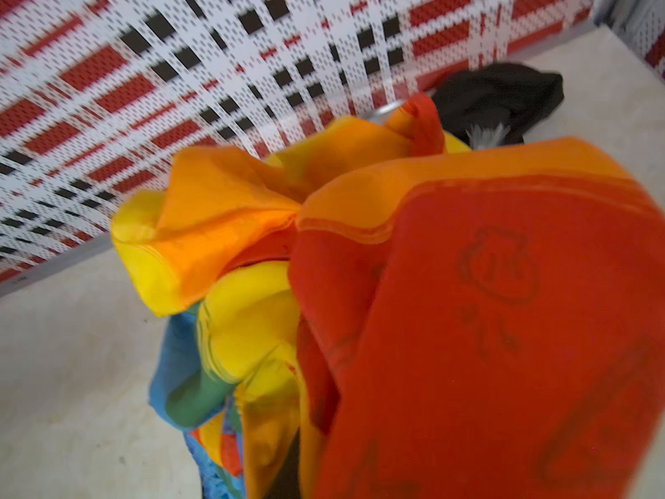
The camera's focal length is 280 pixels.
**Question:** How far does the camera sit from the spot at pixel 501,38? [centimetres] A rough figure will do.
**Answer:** About 34 centimetres.

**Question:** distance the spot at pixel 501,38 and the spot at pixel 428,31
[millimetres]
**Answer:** About 98 millimetres.

